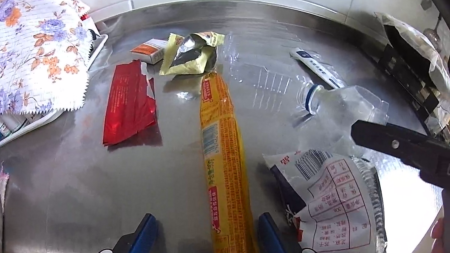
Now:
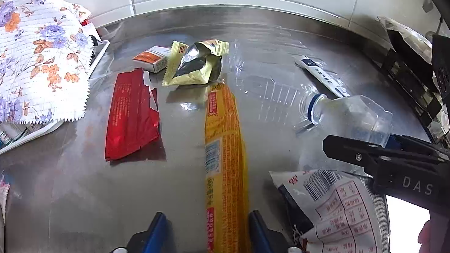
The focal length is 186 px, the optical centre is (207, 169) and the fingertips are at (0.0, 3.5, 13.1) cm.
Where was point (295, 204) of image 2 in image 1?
[288, 184]
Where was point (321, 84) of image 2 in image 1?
[315, 74]
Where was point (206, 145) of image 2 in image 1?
[203, 129]
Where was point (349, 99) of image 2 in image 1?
[345, 90]
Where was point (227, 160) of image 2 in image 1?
[225, 141]
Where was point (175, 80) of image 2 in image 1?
[172, 69]
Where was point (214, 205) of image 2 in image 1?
[216, 184]
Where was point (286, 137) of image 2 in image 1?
[280, 123]
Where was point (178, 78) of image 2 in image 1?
[174, 67]
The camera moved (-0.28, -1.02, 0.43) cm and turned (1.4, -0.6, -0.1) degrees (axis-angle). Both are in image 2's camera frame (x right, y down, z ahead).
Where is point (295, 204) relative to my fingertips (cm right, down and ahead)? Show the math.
Match in image 1: (288, 184)
Lens distortion: too large to triangulate
Depth ≈ 11.1 cm
Right of the camera ≈ 5.8 cm
Down from the camera ≈ 2.3 cm
From the fingertips = (right, down, depth) − fingertips = (5.8, 2.3, 11.1) − (0.0, 3.5, 13.1) = (5.8, -1.2, -2.0) cm
If I closed now, would that point be between the fingertips? no
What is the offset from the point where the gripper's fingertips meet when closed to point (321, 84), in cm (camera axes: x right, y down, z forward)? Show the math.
Match in image 1: (315, 74)
Lens distortion: too large to triangulate
Depth ≈ 21.0 cm
Right of the camera ≈ 16.4 cm
Down from the camera ≈ -12.2 cm
From the fingertips = (right, down, depth) − fingertips = (16.4, -12.2, 21.0) − (0.0, 3.5, 13.1) = (16.4, -15.7, 7.9) cm
If I closed now, would that point be between the fingertips? no
